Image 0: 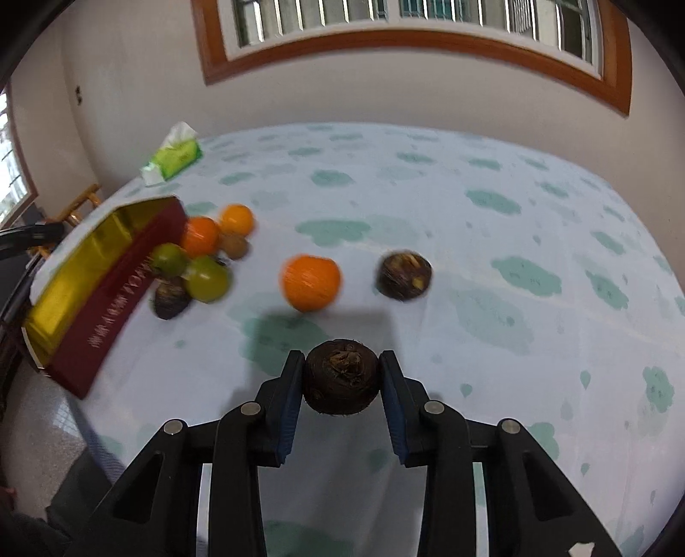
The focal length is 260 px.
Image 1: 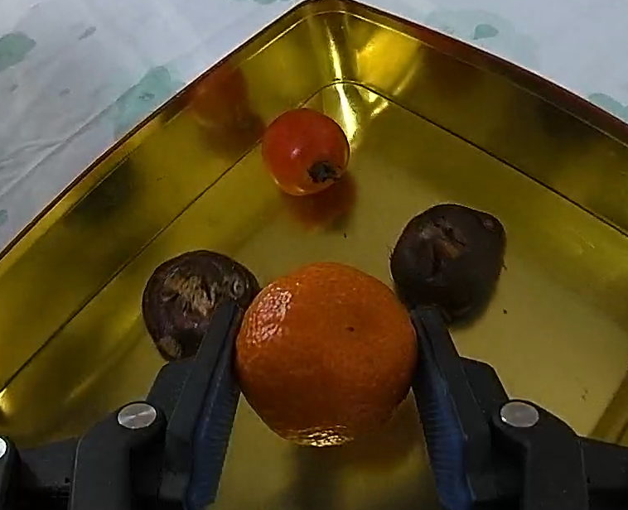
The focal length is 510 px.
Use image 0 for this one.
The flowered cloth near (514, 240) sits two hundred eleven millimetres from the camera.
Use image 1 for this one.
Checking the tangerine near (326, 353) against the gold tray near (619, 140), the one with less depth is the tangerine.
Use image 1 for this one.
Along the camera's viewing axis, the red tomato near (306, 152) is one hundred seventy-two millimetres out.
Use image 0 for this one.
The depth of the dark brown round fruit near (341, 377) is one hundred six millimetres.
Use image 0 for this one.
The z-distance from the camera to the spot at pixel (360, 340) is one hundred sixty millimetres.
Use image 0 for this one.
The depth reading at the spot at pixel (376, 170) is three hundred twenty-seven millimetres.
